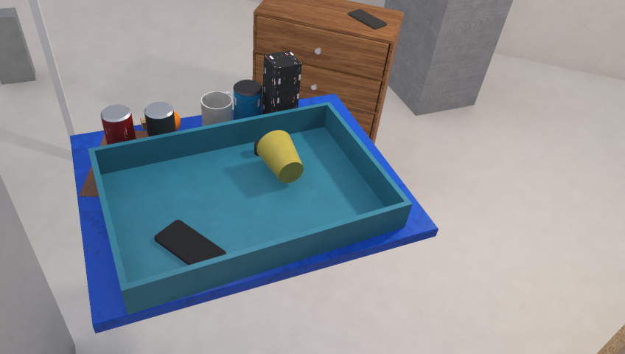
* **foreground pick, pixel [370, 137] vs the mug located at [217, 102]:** The mug located at [217, 102]
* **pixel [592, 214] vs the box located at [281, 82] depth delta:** 1.3 metres
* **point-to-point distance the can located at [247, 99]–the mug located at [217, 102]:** 0.1 metres
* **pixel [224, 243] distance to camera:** 1.1 metres
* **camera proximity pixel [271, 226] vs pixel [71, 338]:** Pixel [271, 226]
